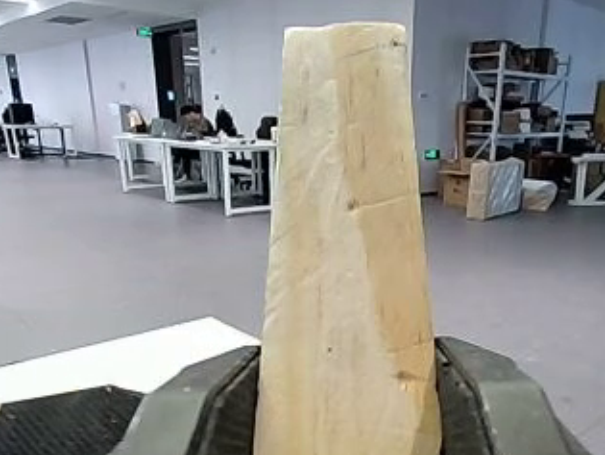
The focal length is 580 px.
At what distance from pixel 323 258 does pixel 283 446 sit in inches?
1.29

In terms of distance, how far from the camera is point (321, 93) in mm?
117

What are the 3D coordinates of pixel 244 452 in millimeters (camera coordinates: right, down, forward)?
(-8, 32, 79)

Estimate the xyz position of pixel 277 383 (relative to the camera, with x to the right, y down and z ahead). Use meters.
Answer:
(-0.004, 0.024, 0.088)

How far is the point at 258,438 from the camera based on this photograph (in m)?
0.083

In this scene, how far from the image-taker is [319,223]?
0.339ft

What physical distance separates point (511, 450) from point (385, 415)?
25mm

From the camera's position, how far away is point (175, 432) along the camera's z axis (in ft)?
0.223

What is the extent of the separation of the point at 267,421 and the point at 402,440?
20 mm

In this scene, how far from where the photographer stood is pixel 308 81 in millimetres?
118

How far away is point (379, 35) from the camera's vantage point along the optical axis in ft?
0.418

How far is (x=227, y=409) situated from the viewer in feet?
0.246

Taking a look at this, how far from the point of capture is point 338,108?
0.115 meters

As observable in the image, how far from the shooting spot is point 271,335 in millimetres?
92

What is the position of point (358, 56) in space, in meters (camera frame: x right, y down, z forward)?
(0.011, -0.033, 0.123)
